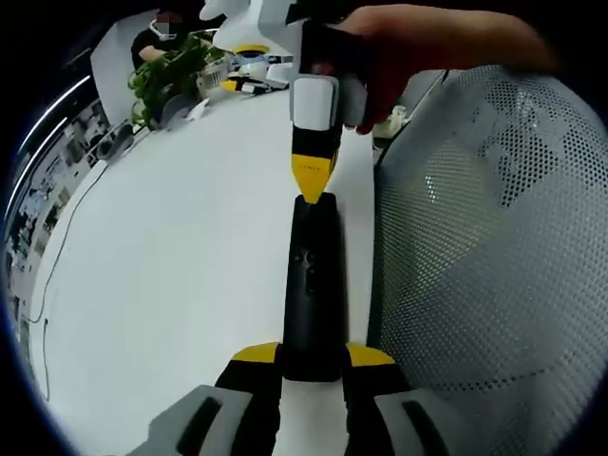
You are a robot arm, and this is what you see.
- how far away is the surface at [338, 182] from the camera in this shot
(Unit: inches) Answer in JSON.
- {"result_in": 7.9}
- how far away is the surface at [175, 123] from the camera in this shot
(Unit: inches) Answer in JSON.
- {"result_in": 14.3}
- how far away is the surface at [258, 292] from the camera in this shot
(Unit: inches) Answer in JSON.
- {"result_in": 5.6}
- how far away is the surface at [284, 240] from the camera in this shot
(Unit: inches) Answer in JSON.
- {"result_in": 6.5}
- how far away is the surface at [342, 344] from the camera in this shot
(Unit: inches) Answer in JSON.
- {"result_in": 4.0}
